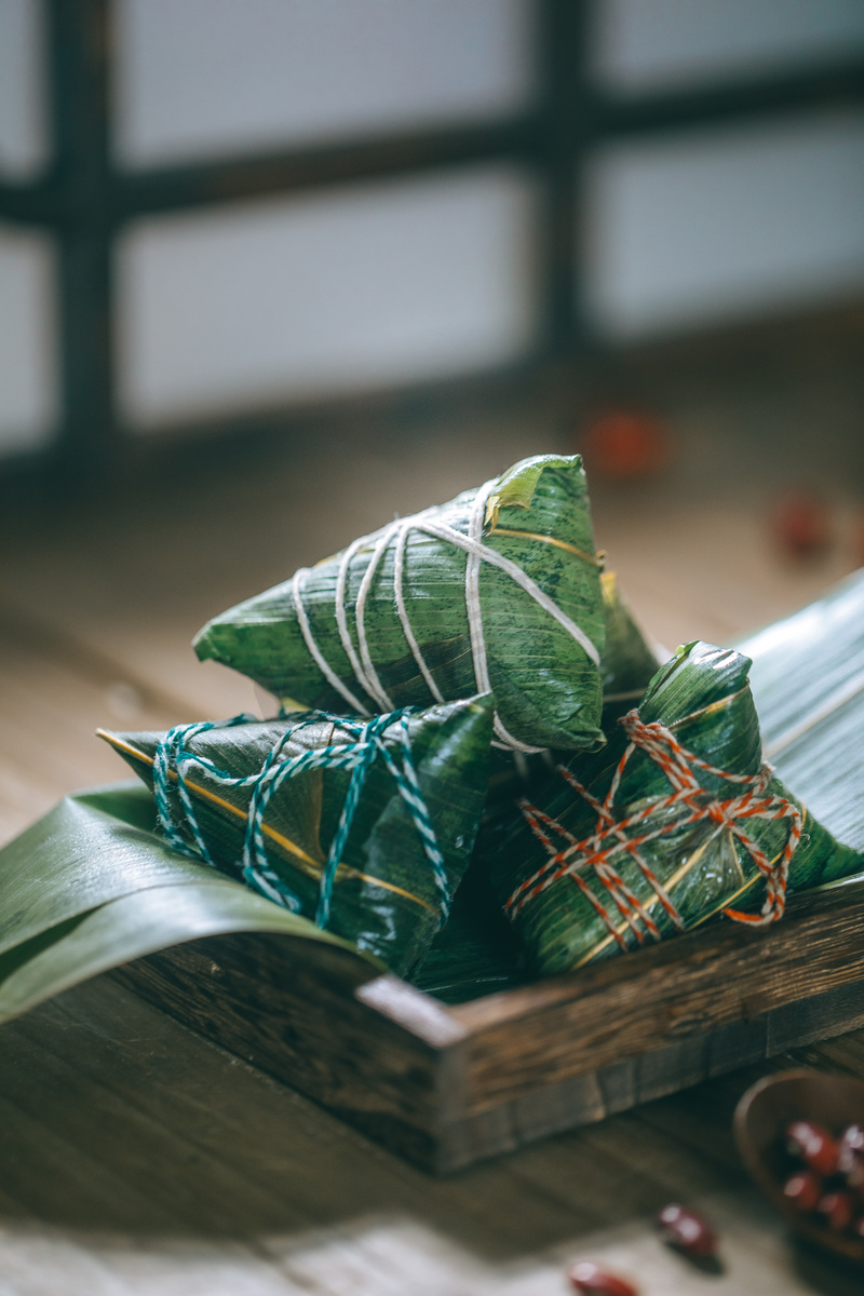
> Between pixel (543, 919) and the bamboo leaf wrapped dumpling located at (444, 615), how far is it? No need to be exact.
The vector from the bamboo leaf wrapped dumpling located at (444, 615) to pixel (543, 919) has a length of 8 cm.
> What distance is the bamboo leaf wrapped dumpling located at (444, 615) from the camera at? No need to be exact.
The z-distance from the camera to the bamboo leaf wrapped dumpling located at (444, 615) is 57 cm.
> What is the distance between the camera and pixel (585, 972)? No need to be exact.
The camera sees pixel (585, 972) at a depth of 53 cm.
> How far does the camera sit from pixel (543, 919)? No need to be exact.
The distance between the lens and pixel (543, 919) is 55 cm.
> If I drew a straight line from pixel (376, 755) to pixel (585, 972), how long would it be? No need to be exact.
The distance of pixel (376, 755) from pixel (585, 972) is about 7 cm.
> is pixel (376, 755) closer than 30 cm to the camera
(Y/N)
N
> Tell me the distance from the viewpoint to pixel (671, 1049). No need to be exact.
From the viewpoint of this photo, pixel (671, 1049) is 55 cm away.
